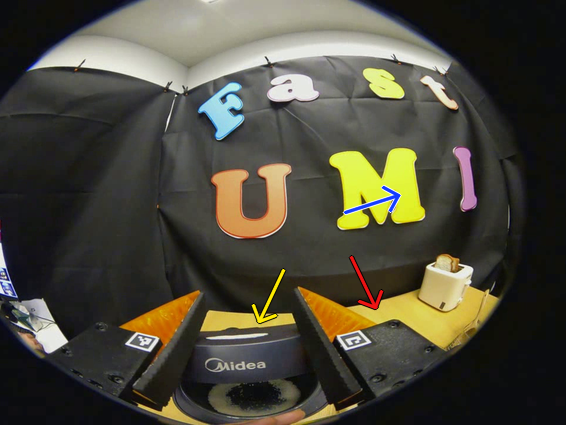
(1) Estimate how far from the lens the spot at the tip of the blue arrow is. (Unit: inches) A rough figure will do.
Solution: I'd say 21 inches.
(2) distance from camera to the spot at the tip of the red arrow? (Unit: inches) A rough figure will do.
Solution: Estimated at 21 inches.
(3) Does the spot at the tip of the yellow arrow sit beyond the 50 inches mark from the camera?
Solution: no
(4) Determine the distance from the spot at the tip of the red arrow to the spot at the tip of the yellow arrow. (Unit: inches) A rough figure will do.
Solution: Approximately 17 inches.
